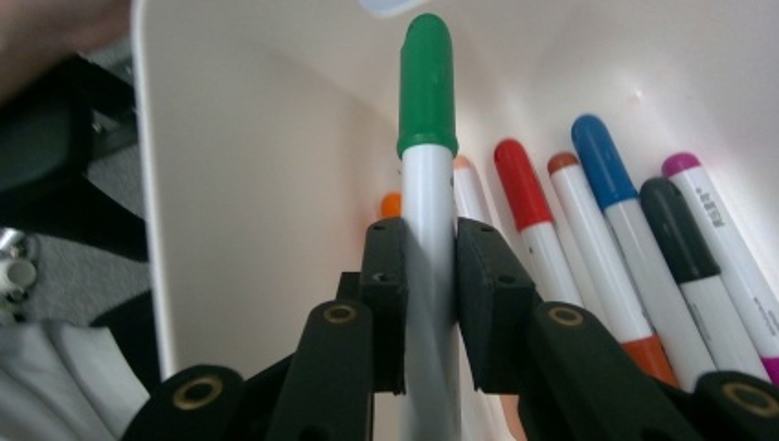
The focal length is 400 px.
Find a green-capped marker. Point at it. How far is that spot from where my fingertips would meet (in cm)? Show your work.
Where the fingertips would meet: pixel (420, 244), depth ~ 11.2 cm
Green-capped marker: pixel (427, 111), depth ~ 11.5 cm
Forward = object depth - fingertip depth = 11.5 - 11.2 = 0.3 cm
Right of the fingertips ~ 0.2 cm
Down from the fingertips ~ -3.8 cm
Total distance = sqrt(forward**2 + right**2 + down**2) = sqrt(0.3**2 + 0.2**2 + (-3.8)**2) = 3.8 cm
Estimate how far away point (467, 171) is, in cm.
21.0
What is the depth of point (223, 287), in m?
0.090
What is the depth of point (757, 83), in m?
0.150
